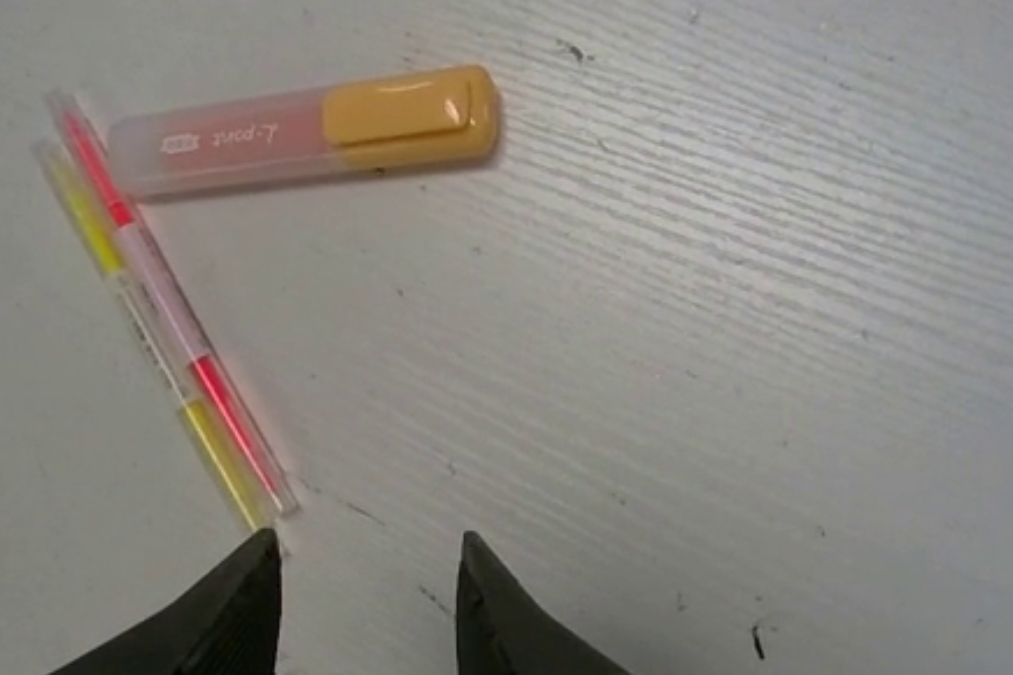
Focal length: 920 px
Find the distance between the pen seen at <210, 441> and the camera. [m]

0.275m

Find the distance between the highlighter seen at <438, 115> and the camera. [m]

0.237m

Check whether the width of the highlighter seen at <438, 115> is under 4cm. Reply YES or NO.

YES

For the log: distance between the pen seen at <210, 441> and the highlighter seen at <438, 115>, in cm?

11.4cm

